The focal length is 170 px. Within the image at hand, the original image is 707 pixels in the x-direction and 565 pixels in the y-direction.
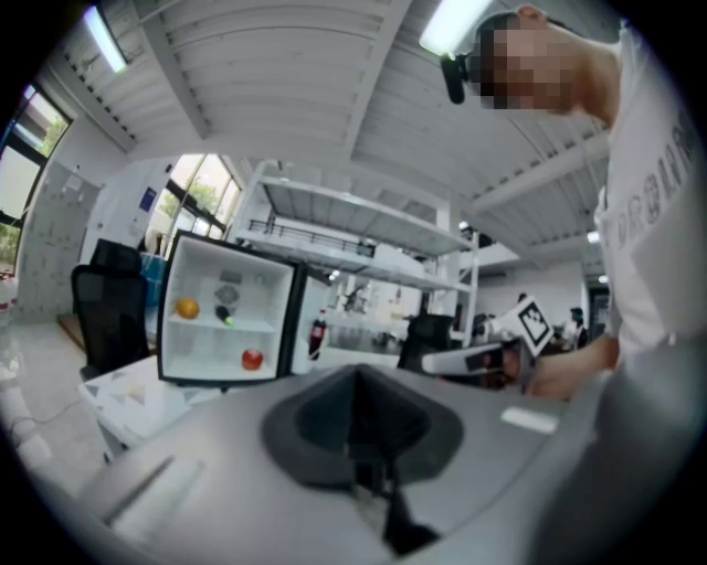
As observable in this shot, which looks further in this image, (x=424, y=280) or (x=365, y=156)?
(x=365, y=156)

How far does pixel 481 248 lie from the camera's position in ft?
11.20

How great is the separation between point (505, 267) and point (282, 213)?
4635 millimetres

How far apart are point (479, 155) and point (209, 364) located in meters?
2.64

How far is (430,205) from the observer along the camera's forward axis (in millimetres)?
2035

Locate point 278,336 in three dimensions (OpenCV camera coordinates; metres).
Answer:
(-0.270, 0.192, 0.551)

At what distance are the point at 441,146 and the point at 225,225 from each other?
6089mm

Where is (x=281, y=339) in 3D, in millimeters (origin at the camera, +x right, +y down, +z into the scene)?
(-264, 205, 554)

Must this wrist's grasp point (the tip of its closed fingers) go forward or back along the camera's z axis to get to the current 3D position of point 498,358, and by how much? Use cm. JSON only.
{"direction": "forward", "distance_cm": 4.4}

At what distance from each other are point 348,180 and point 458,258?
3.10m

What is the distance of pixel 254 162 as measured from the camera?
12.191 feet

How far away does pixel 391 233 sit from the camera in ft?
5.00

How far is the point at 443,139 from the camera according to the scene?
49.77 inches

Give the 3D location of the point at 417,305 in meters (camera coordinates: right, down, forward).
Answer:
(1.456, 0.527, 3.725)

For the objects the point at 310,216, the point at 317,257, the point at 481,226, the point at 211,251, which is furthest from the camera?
the point at 481,226

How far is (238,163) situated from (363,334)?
5871 mm

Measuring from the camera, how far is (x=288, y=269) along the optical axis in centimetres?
57.7

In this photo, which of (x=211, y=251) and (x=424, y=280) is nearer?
(x=211, y=251)

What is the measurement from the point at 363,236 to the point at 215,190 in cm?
495.5

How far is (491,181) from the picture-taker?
1.55m

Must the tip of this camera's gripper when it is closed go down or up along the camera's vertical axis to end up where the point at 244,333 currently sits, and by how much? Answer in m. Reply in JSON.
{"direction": "down", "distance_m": 0.170}

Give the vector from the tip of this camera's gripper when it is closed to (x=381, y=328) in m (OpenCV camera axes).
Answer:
(0.176, 0.258, 0.989)

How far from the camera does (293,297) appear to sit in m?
0.56

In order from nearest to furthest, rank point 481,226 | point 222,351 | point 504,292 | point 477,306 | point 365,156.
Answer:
1. point 222,351
2. point 365,156
3. point 481,226
4. point 504,292
5. point 477,306

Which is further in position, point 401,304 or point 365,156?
point 401,304

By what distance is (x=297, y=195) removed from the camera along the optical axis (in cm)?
115.6

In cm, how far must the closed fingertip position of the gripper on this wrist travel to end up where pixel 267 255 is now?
52.3
